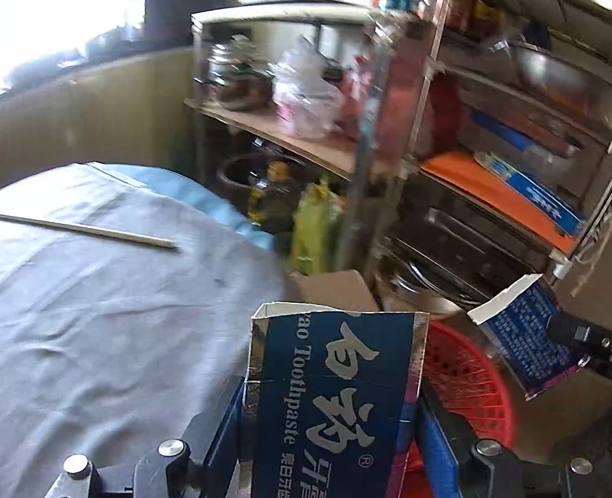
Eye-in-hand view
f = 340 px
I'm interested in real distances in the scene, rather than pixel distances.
Straight-line distance, the spot at pixel (181,461) to the spot at pixel (243,180): forty-two inches.
In camera coordinates, the spot at pixel (372,455) has a depth of three inches.
The camera is separated from the spot at pixel (344,96) by twenty-five inches.
